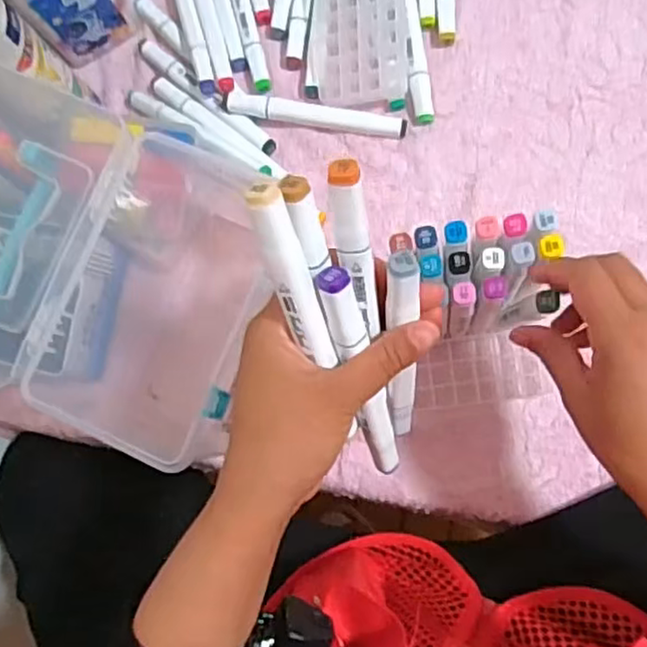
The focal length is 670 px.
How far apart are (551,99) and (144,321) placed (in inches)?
15.16

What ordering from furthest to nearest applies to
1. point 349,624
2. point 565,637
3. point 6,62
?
1. point 6,62
2. point 565,637
3. point 349,624

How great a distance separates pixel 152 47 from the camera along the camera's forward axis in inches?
23.88

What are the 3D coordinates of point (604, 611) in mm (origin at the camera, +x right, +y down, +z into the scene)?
(189, 194, 429)

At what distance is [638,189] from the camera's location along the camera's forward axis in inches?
20.79

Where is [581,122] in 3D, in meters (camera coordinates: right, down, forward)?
(0.211, -0.161, 0.547)

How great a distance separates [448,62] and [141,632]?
1.598ft

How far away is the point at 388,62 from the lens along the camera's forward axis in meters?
0.548

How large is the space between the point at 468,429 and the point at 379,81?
0.944 feet

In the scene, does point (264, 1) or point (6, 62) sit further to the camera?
point (264, 1)

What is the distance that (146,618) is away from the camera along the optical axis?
314mm

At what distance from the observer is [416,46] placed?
565mm

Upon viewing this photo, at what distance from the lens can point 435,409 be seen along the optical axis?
0.528 metres

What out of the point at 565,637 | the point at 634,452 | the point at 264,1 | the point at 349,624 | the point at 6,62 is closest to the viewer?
the point at 634,452

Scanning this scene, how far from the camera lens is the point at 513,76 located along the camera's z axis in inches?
22.19

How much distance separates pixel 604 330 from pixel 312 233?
0.512ft

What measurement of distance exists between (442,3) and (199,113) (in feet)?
0.733

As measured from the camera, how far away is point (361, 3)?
0.559 metres

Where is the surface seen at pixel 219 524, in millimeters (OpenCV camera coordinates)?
(-48, 95, 309)

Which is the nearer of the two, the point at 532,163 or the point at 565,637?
the point at 565,637

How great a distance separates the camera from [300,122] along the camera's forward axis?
1.898 feet

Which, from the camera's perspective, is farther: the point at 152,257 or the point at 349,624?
the point at 152,257

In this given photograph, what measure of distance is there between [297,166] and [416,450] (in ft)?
0.851
